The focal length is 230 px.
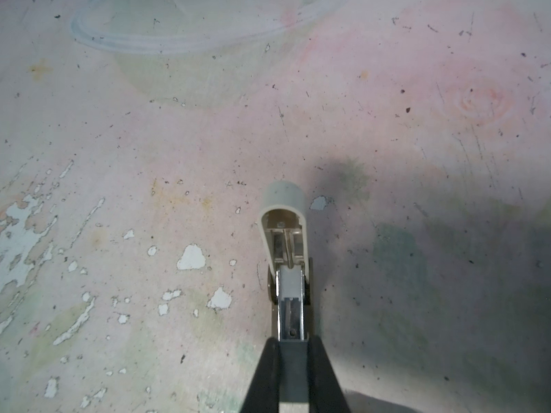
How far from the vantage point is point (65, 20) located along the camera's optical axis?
24.8cm

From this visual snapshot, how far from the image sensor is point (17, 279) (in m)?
0.192

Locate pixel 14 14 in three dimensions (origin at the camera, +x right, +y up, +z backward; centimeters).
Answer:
(-25.8, 17.8, -25.9)

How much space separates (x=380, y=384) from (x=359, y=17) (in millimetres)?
263

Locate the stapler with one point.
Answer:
[285, 250]

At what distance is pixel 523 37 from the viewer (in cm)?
17.4

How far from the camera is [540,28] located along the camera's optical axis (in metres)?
0.173

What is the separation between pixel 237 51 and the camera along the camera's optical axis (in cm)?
21.0

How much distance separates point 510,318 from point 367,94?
172 mm

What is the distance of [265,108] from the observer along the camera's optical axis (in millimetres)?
193

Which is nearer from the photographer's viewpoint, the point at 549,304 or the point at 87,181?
the point at 549,304

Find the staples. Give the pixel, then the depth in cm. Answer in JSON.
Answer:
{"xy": [292, 372], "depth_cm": 8.1}

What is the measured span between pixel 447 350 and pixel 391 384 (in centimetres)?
4.0

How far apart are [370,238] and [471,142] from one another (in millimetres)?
100

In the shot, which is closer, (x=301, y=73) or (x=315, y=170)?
(x=315, y=170)

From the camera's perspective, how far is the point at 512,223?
5.72 inches

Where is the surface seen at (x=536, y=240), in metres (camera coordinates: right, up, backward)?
(0.172, -0.021, -0.141)

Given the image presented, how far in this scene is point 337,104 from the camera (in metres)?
0.184

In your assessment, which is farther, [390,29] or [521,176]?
[390,29]
